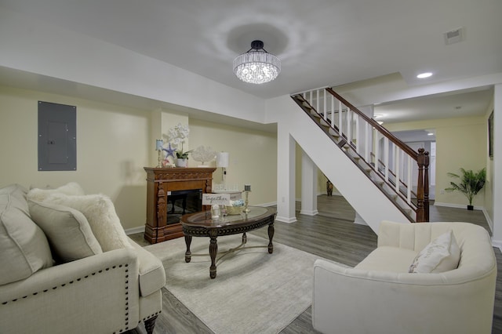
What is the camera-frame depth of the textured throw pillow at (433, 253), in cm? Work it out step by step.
Edges: (408, 271), (460, 248)
Real span parallel to the image plane ≈ 30.2 cm
Span in pixels = √((460 - 408)² + (271 - 248)²) = 57 px
Focal length ≈ 220 px
Distance = focal length · real span / span in pixels = 220 · 30.2 / 57 = 116.6 cm
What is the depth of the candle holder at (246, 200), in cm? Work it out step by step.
Edges: (247, 190), (246, 213)
Real span parallel to the image plane ≈ 29.9 cm
Span in pixels = √((247 - 246)² + (213 - 190)²) = 23 px
Distance = focal length · real span / span in pixels = 220 · 29.9 / 23 = 286.0 cm
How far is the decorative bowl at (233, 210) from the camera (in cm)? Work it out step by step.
Edges: (226, 210), (243, 210)
Real span parallel to the image plane ≈ 22.1 cm
Span in pixels = 243 - 226 = 17 px
Distance = focal length · real span / span in pixels = 220 · 22.1 / 17 = 286.0 cm
